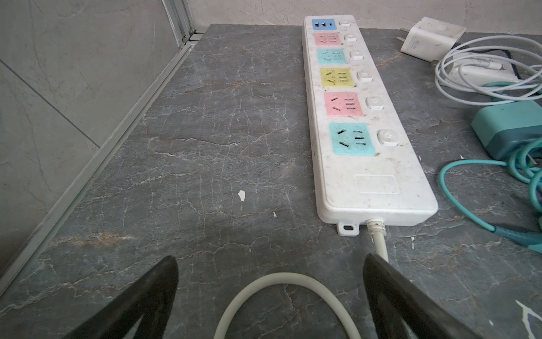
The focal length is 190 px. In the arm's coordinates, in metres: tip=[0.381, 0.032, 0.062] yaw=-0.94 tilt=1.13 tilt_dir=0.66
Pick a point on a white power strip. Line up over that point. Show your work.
White power strip: pixel (360, 117)
Where the gripper would land: (272, 284)
Offset right in the image: about 0.087 m
Offset up in the image: about 0.124 m
Image right, in the arm's axes = (cos(yaw), sin(yaw)) = (cos(-0.94), sin(-0.94)) = (0.590, -0.808)
Image up, in the arm's axes = (-sin(yaw), cos(yaw)) = (0.808, 0.590)
Move = offset right * image right + offset up * image up = 0.087 * (0.590, -0.808) + 0.124 * (0.808, 0.590) = (0.152, 0.003) m
Target = tip + move = (0.381, 0.032) + (0.152, 0.003) = (0.533, 0.035) m
Length of the move = sqrt(0.152^2 + 0.003^2) = 0.152 m
Lined up before the move (within 0.02 m)? 0.152 >= 0.02, so no
